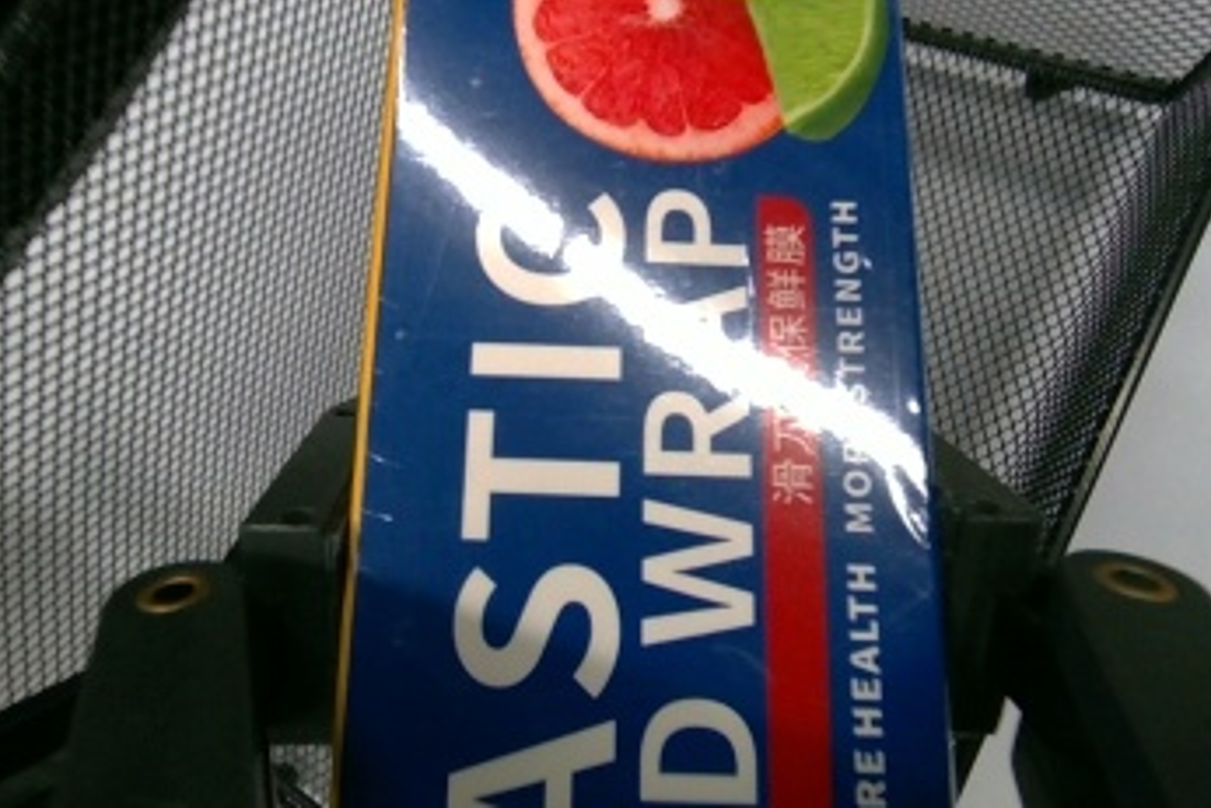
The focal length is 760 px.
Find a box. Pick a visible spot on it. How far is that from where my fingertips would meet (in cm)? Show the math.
Where the fingertips would meet: pixel (600, 446), depth ~ 11.2 cm
Box: pixel (642, 494), depth ~ 7.3 cm
Forward = object depth - fingertip depth = 7.3 - 11.2 = -3.9 cm
Right of the fingertips ~ 0.1 cm
Down from the fingertips ~ 0.2 cm
Straight-line distance = sqrt(forward**2 + right**2 + down**2) = sqrt((-3.9)**2 + 0.1**2 + 0.2**2) = 3.9 cm
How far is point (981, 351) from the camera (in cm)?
21.3
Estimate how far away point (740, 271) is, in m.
0.078
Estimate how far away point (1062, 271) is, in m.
0.212
